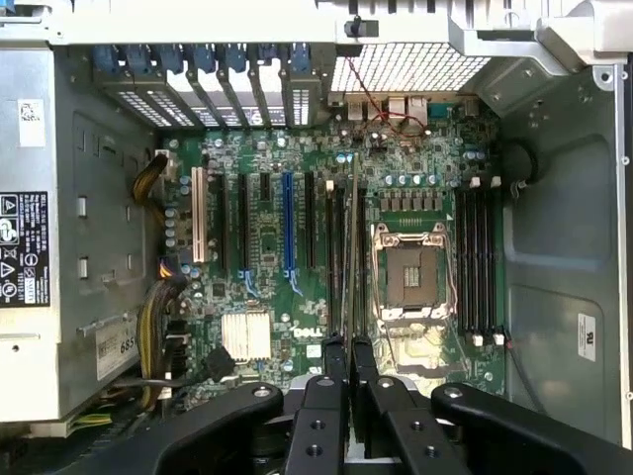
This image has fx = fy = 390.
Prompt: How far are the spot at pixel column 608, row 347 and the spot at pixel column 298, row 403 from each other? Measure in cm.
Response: Best guess: 23.8 cm.

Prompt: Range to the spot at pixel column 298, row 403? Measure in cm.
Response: About 10.7 cm from the camera.

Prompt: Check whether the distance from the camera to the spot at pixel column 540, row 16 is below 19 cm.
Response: Nope.

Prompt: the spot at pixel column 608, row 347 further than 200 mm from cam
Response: Yep.

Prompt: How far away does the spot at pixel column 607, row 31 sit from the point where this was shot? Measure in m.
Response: 0.229 m.

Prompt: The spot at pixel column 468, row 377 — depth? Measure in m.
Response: I'd say 0.376 m.

